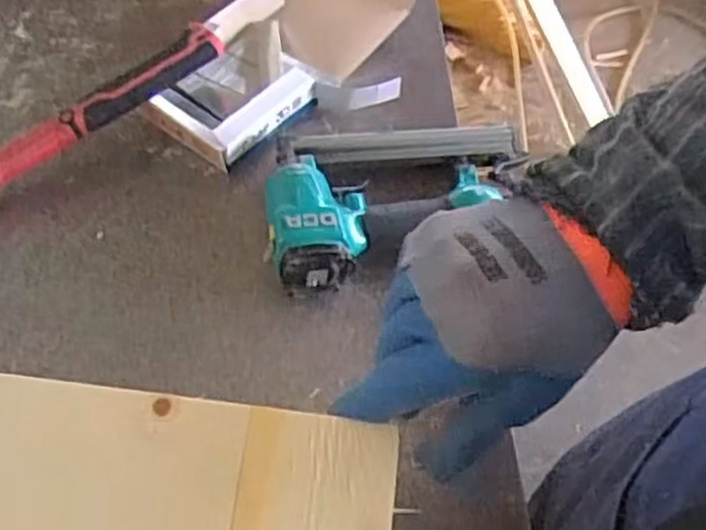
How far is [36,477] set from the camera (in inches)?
13.65

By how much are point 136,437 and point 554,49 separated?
168.1 cm

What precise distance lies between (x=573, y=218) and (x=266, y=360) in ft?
1.048

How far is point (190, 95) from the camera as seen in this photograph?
735 millimetres

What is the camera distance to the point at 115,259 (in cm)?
65.8

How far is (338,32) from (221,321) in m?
0.348

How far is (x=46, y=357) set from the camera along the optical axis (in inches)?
23.74

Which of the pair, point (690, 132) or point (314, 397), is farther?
point (314, 397)

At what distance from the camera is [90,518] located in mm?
340

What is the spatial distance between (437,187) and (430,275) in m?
0.365

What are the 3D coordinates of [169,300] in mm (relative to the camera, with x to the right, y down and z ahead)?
(-147, 28, 631)

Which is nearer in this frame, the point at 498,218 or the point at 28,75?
the point at 498,218

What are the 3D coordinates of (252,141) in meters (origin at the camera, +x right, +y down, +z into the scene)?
(-0.089, -0.109, 0.699)

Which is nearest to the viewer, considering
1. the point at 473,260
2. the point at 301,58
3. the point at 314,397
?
the point at 473,260

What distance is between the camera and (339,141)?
0.685m

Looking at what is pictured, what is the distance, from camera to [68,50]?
807 mm

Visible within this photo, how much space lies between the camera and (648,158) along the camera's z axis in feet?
1.095

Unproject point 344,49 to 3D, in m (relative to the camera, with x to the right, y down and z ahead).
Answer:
(-0.009, -0.217, 0.801)

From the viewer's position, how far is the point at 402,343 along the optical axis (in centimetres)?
34.7

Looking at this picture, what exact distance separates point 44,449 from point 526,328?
0.724ft

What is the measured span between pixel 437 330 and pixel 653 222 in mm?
100

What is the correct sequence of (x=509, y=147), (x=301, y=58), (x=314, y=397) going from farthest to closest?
(x=301, y=58) > (x=509, y=147) > (x=314, y=397)
